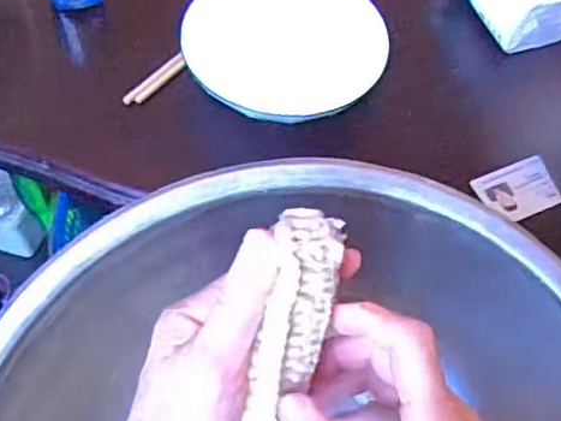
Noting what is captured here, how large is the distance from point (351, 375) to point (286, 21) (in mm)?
448

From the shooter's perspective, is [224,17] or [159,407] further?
[224,17]

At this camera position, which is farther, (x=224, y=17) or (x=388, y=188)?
(x=224, y=17)

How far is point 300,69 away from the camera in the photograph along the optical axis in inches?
25.79

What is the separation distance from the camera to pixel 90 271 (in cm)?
36.1

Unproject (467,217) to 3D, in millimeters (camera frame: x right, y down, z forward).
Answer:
(105, 4, 373)

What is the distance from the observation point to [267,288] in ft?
0.93

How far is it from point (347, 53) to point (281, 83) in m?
0.08

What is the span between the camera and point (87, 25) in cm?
77.2

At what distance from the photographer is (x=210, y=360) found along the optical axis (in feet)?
0.89

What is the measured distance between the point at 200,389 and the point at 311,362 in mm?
52

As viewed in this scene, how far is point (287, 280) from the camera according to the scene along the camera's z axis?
28.4 centimetres

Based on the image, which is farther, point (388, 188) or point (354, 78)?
point (354, 78)

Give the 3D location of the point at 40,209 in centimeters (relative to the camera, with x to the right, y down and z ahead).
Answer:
(-27.8, -0.1, 79.0)

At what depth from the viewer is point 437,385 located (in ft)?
0.90

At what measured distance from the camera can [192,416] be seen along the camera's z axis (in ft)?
0.89

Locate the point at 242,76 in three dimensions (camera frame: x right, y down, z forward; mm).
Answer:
(-36, -128, 641)

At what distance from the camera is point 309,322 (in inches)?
11.50

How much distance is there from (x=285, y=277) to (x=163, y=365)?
0.202ft

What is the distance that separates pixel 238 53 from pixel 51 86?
1.196 feet

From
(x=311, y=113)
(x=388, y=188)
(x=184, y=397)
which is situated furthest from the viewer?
(x=311, y=113)

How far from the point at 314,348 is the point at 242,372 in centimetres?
3.5

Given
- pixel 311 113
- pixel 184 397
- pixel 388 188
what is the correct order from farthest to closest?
pixel 311 113 → pixel 388 188 → pixel 184 397
